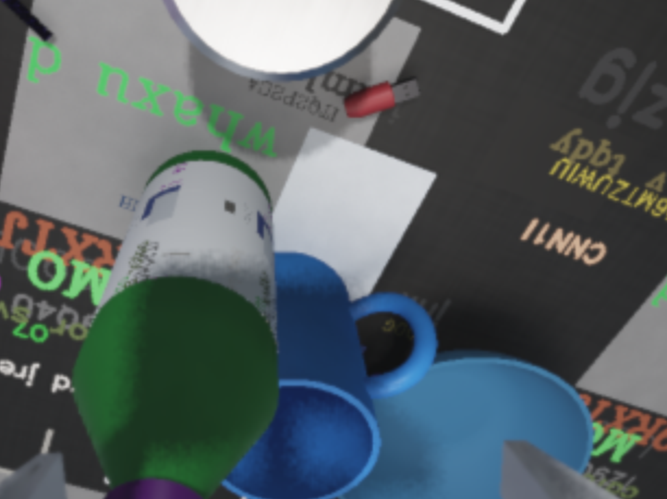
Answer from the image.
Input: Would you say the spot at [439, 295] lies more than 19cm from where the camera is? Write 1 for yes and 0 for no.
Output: 1
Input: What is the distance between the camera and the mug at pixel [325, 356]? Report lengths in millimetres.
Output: 269mm from the camera.
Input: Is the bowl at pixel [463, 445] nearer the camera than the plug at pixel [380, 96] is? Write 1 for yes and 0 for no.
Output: 0
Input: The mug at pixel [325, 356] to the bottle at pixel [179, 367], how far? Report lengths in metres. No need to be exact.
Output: roughly 0.10m
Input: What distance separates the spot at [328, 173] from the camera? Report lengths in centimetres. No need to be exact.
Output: Roughly 32cm from the viewpoint.
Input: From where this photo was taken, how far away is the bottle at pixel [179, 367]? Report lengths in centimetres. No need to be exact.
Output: Around 18cm.
